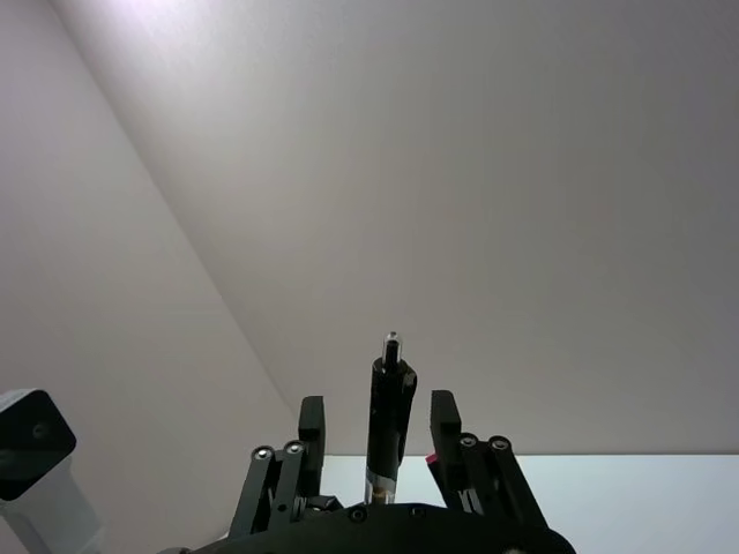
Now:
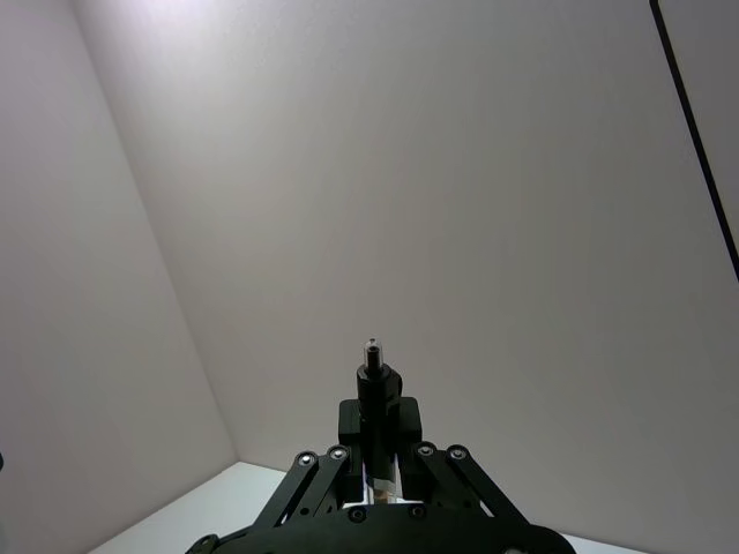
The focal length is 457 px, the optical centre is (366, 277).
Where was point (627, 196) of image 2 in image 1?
[674, 54]
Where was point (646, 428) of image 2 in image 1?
out of view
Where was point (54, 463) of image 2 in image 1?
[141, 483]
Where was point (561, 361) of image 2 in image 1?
[632, 264]
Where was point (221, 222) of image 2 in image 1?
[250, 218]
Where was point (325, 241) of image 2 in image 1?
[355, 207]
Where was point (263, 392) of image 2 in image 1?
[326, 381]
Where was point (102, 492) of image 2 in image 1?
[190, 505]
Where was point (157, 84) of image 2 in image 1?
[164, 99]
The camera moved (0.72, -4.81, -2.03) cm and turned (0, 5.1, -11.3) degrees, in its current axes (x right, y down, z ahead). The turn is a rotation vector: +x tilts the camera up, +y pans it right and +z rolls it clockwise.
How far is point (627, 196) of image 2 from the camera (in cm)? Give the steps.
Match in image 1: (674, 54)
Lens distortion: small
Corrected for the turn = (674, 54) rotated by (0, -5.1, 11.3) degrees = (653, 124)
Shift in y = 124 − 196 = -72 px
Pixels from centre = 124 − 277 = -153 px
Depth = (focal length × move down − pixels from centre × move ahead) ÷ shift = (457 × (-4.81) − (-153) × (-2.03)) ÷ (-72) = (-2198.17 − 310.59) ÷ (-72) = -2508.76 ÷ (-72) = 34.8 cm
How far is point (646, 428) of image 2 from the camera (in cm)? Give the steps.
Match in image 1: out of view, so can't triangulate
Estimated depth ≈ 37.9 cm
